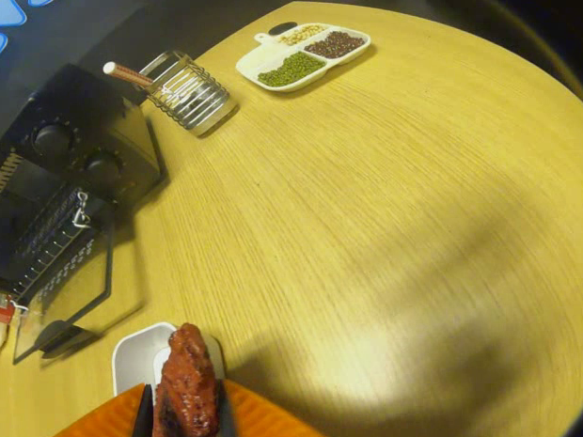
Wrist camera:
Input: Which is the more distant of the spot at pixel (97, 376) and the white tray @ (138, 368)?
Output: The spot at pixel (97, 376) is farther.
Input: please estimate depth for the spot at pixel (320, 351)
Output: Around 0.161 m.
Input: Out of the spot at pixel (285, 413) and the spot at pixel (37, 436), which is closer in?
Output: The spot at pixel (285, 413) sits closer.
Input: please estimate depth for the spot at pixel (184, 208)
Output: Its depth is about 0.290 m.
